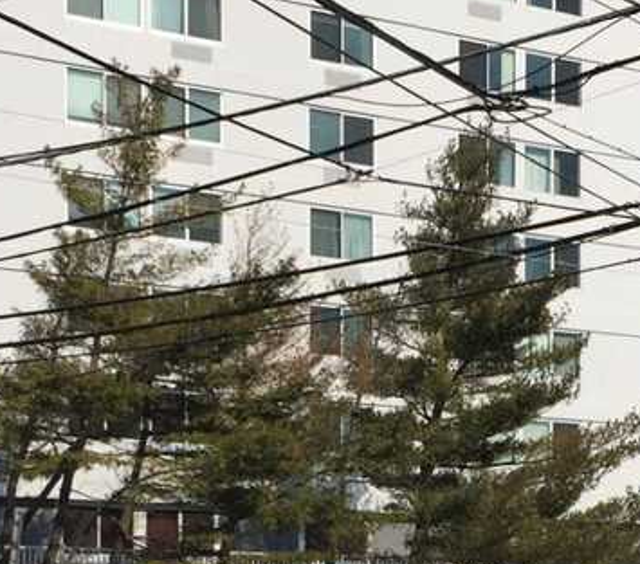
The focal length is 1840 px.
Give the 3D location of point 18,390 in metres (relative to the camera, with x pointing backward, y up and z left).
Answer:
(-33.37, -1.96, 5.47)

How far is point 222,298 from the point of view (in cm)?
3500

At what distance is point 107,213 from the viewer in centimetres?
2867

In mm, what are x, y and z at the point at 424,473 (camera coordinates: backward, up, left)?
(-37266, -3887, -2128)

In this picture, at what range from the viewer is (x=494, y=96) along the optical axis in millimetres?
19468

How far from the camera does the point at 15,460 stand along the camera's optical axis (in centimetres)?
3407

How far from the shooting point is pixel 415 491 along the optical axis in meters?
36.9

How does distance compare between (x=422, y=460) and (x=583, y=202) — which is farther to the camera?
(x=583, y=202)

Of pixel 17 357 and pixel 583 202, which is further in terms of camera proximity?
pixel 583 202

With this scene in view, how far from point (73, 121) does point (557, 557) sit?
15.0m

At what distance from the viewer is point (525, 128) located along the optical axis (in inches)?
1948

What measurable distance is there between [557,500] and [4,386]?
39.4 feet

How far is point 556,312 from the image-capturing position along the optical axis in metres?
46.3

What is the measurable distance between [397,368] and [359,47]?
494 inches

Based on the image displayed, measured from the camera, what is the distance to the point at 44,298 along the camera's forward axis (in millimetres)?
40976

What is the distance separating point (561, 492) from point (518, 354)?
304 cm

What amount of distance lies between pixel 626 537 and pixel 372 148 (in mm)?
13390

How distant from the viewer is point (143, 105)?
35.3m

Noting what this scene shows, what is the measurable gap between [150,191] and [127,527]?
264 inches

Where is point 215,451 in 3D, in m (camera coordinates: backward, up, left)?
(-33.67, -3.11, 1.92)
